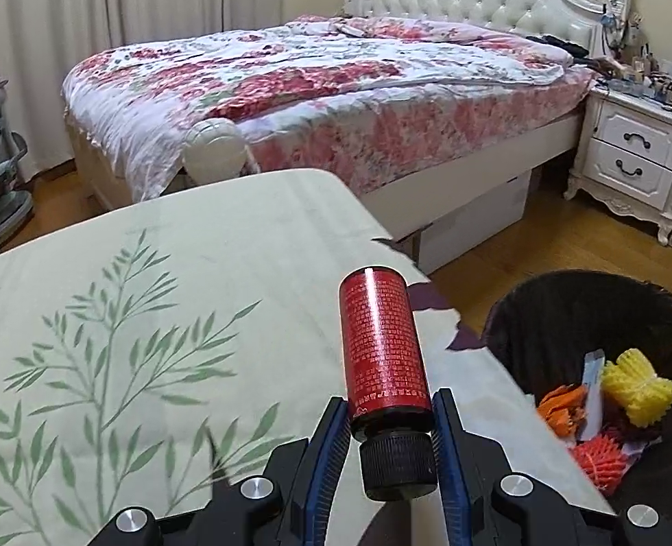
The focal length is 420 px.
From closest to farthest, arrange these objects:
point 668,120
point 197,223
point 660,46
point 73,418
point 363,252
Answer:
point 73,418 → point 363,252 → point 197,223 → point 668,120 → point 660,46

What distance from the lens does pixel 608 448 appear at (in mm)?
291

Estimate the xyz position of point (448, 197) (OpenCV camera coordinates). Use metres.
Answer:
(0.301, -0.206, 1.099)

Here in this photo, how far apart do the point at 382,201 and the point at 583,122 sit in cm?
131.9

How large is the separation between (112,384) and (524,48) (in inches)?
68.54

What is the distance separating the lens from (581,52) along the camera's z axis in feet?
4.869

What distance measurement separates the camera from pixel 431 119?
0.888 metres

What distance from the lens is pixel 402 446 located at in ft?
0.329

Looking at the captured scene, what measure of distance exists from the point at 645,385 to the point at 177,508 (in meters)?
0.373

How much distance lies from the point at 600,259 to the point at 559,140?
20.36 inches

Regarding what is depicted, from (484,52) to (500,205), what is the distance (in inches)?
23.75

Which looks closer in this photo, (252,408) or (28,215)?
(252,408)

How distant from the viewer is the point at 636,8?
4.482 feet

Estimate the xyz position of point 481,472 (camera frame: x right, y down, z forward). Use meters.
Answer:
(0.029, 0.040, 0.075)

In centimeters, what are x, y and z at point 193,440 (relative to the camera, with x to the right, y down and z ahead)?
(-6.7, 7.5, 17.6)

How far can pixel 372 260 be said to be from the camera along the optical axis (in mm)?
287

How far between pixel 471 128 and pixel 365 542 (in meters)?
1.053

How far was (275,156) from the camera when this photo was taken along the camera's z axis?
0.666 m

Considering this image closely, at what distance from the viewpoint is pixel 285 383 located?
202mm

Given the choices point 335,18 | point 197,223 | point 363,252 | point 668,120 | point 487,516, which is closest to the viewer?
point 487,516

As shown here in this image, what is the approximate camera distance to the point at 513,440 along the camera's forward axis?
173 millimetres

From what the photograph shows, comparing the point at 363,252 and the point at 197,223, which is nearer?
the point at 363,252

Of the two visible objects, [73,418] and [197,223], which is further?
[197,223]
